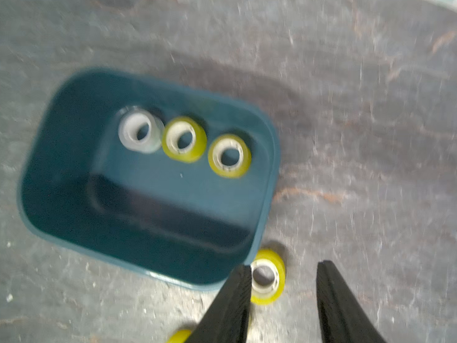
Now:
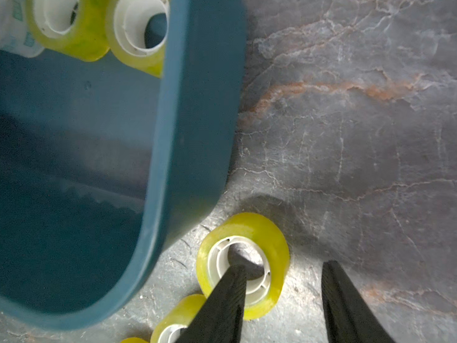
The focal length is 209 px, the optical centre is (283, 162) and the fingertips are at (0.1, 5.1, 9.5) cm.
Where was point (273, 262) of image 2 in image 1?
[280, 274]
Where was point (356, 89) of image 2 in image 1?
[319, 194]
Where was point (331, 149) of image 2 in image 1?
[307, 220]
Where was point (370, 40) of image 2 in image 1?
[325, 175]
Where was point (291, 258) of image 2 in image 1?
[286, 273]
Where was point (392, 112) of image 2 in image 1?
[334, 206]
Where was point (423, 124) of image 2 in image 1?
[345, 212]
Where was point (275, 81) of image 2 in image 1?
[284, 185]
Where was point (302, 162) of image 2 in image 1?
[294, 225]
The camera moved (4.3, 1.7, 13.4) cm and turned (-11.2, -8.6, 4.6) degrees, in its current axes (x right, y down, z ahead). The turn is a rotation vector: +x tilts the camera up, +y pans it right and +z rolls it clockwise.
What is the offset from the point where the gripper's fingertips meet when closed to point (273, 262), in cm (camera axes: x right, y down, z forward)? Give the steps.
In image 1: (280, 274)
Lens distortion: small
Corrected for the turn = (280, 274) rotated by (11.2, 8.6, -4.6) degrees = (317, 225)
Shift in x = 317 - 273 = 44 px
Pixels from centre = 317 - 283 = 34 px
Depth = (focal length × move right - pixels from centre × move ahead) / shift = (209 × 4.3 - 34 × 13.4) / 44 = (898.7 - 455.6) / 44 = 443.1 / 44 = 10.1 cm
Right of the camera ≈ -0.5 cm
Down from the camera ≈ 4.5 cm
From the fingertips = (right, down, depth) - fingertips = (-0.5, 4.5, 10.1) - (0.1, 5.1, 9.5) = (-0.6, -0.6, 0.6) cm
Would closing now pinch that exact spot? maybe
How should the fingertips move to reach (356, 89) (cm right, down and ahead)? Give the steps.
In image 1: (319, 194)
Lens distortion: small, but non-square pixels can throw off triangulation
Depth by eye ≈ 10.7 cm
Right of the camera ≈ 3.7 cm
Down from the camera ≈ -3.5 cm
From the fingertips = (right, down, depth) - fingertips = (3.7, -3.5, 10.7) - (0.1, 5.1, 9.5) = (3.6, -8.6, 1.2) cm
Would closing now pinch that exact spot? no
